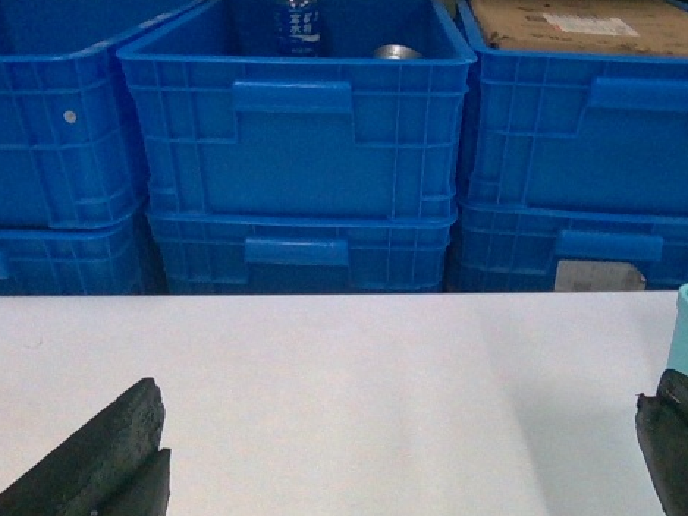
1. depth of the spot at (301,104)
Around 20.3 inches.
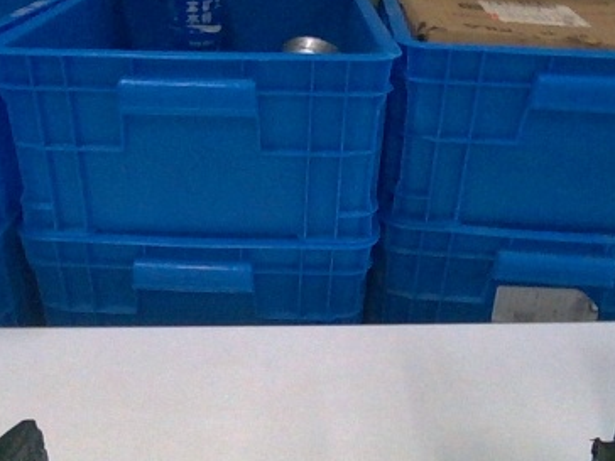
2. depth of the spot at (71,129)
Around 21.1 inches.
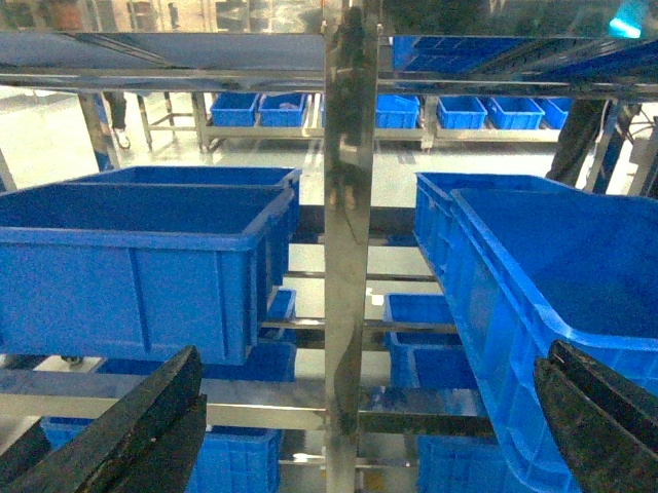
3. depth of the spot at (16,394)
Around 19.0 inches.
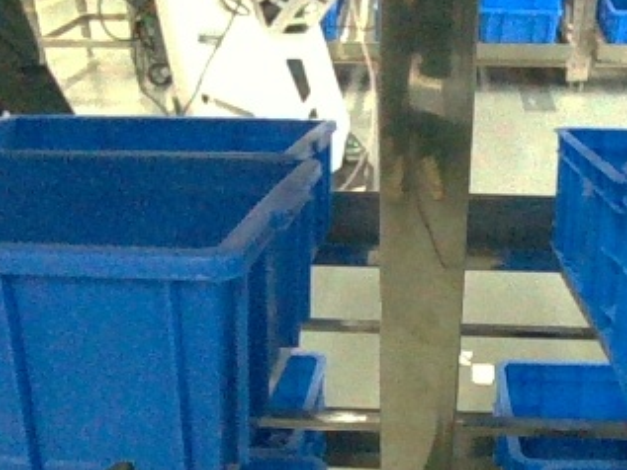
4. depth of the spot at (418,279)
Around 13.7 inches.
